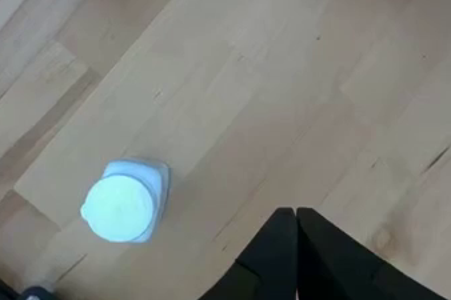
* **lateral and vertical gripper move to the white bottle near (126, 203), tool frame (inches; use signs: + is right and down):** -3, 2
